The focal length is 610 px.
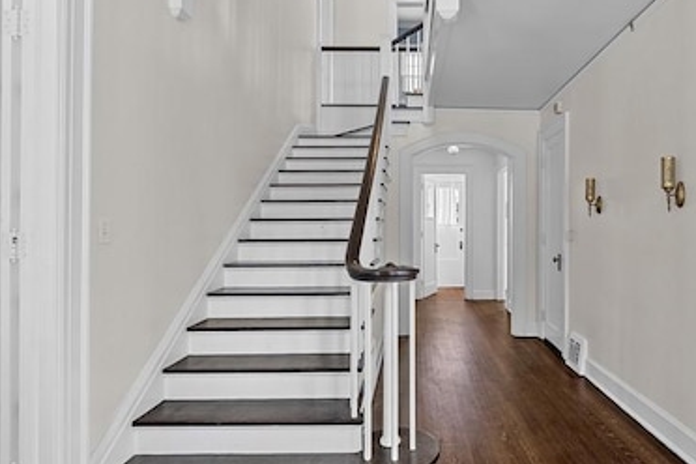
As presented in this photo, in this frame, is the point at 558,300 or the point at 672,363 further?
the point at 558,300

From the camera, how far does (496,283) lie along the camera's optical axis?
1016 centimetres

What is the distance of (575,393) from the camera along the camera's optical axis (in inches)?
167

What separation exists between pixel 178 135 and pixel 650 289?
284cm

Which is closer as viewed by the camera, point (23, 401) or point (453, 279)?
point (23, 401)

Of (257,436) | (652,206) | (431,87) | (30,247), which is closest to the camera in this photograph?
(30,247)

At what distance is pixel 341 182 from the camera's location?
543 cm

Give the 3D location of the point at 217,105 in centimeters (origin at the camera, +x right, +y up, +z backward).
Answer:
(-83, 82, -408)

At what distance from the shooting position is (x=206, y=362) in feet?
11.1

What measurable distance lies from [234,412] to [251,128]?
8.30 ft

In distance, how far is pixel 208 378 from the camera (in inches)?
126

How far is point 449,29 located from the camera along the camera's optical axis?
147 inches

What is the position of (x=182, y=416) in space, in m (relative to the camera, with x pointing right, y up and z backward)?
(-0.75, -0.86, -2.96)

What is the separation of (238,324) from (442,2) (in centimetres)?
211

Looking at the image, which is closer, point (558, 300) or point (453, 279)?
point (558, 300)

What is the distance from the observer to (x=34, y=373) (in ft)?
7.81

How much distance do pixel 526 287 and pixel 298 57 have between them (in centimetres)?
343

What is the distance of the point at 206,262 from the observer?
3949 millimetres

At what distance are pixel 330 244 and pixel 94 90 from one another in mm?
2102

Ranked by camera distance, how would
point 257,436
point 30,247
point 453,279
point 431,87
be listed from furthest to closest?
1. point 453,279
2. point 431,87
3. point 257,436
4. point 30,247

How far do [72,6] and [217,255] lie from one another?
78.4 inches

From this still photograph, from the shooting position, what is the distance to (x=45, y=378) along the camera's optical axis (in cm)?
238

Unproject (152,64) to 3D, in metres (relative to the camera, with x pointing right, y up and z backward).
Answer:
(-0.94, 0.82, -3.09)
